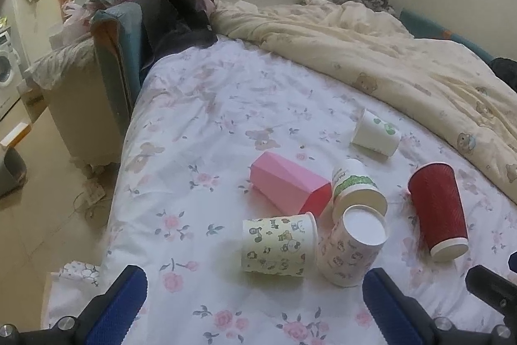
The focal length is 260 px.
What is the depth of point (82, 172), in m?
0.976
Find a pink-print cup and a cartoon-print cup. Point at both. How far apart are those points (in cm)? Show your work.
Pink-print cup: at (359, 235), depth: about 22.6 cm
Cartoon-print cup: at (281, 244), depth: about 23.1 cm
Offset in the image plane: about 7.6 cm
Depth offset = 23.1 - 22.6 = 0.5 cm
Distance = sqrt(offset in the image plane^2 + depth offset^2) = sqrt(7.6^2 + 0.5^2) = 7.6 cm
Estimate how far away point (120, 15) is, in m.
0.369
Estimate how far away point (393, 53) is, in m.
0.708
